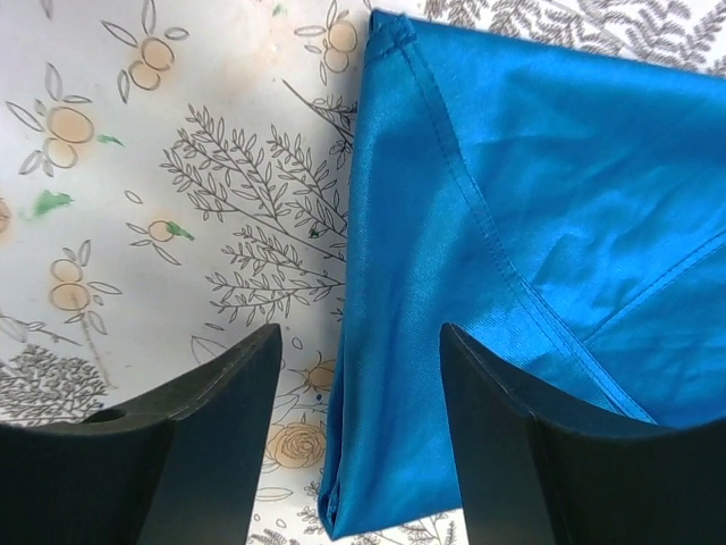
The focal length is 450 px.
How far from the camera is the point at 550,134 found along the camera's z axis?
6.80 inches

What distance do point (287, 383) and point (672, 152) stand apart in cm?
19.3

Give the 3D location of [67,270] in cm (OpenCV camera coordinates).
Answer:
(-10.7, -0.2, 15.9)

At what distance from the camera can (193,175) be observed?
15.7 centimetres

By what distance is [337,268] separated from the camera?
0.18 meters

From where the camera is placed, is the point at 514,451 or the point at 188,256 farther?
the point at 188,256

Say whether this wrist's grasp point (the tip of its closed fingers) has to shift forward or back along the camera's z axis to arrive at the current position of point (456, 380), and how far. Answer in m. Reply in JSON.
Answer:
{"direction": "back", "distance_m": 0.028}

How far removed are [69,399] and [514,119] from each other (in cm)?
20.5

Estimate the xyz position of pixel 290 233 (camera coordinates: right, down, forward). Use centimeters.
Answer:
(-2.8, -1.7, 17.2)

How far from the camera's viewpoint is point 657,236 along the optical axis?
0.20 meters

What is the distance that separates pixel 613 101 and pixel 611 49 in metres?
0.02

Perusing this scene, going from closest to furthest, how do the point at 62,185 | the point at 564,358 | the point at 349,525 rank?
the point at 62,185 → the point at 349,525 → the point at 564,358

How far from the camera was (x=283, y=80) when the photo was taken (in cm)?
15.3

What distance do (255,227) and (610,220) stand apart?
0.506 feet

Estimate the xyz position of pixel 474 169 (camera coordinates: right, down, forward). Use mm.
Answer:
(42, -41, 168)

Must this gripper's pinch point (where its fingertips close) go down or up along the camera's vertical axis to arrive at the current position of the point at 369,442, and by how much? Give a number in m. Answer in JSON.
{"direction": "down", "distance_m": 0.047}

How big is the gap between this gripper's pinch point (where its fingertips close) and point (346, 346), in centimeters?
2.2

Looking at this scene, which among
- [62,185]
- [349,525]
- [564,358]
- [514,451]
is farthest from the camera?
[564,358]

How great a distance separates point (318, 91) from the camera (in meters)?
0.16

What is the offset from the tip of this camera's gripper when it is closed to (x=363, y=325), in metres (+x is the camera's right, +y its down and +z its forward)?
(0.001, -0.001, 0.018)

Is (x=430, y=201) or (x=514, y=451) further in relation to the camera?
(x=430, y=201)

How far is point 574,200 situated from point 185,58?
0.16 metres

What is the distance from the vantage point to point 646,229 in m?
0.20

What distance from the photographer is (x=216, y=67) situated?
147mm

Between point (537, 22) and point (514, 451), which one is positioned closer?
point (514, 451)

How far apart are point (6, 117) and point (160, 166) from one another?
0.05 m

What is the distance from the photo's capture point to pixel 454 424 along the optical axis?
4.91 inches
